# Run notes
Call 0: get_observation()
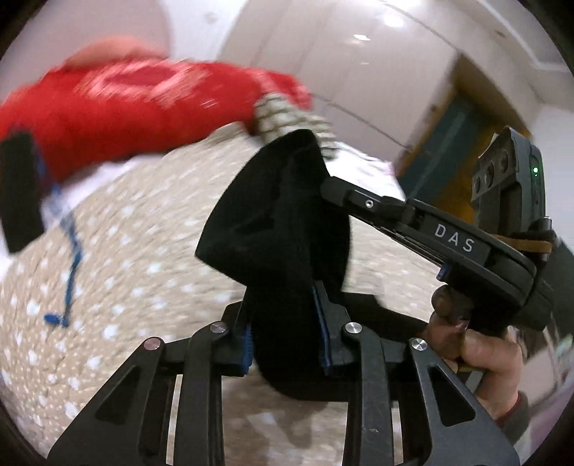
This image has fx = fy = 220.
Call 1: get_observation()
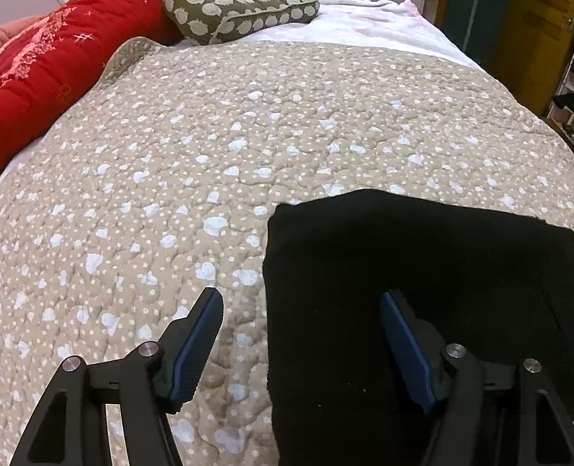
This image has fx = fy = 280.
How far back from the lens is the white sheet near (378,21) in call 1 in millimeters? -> 652 mm.
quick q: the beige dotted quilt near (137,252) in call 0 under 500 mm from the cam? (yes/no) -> Yes.
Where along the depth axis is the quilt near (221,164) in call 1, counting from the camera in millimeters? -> 237 mm.
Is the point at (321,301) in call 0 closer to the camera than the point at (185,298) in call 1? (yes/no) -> Yes.
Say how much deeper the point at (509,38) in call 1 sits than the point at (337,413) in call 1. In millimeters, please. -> 1631 mm.
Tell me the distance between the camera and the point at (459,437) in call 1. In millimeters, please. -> 41 mm.
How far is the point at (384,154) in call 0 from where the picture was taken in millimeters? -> 1969 mm.
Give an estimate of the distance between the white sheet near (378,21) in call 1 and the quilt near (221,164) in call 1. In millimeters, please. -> 784 mm.
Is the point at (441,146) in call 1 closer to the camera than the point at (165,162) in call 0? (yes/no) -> Yes.
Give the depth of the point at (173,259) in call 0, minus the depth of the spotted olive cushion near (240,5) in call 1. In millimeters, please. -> -203 mm.
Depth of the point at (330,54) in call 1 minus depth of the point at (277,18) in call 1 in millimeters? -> -133 mm.
